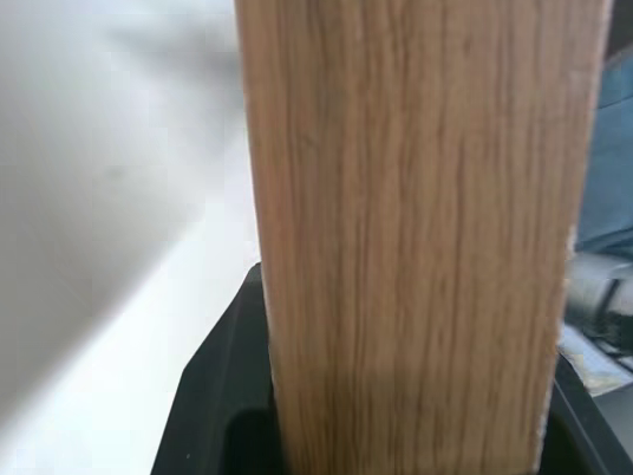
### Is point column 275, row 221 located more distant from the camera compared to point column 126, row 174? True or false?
False

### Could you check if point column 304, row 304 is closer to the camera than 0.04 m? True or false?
False

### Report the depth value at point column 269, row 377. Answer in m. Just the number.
0.062

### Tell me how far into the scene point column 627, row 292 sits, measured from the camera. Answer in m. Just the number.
0.340

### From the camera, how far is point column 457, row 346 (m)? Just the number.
0.053

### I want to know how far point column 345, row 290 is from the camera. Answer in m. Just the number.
0.051

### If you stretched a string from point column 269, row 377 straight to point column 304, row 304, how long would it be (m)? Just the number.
0.015

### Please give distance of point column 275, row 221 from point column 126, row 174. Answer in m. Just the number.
0.178

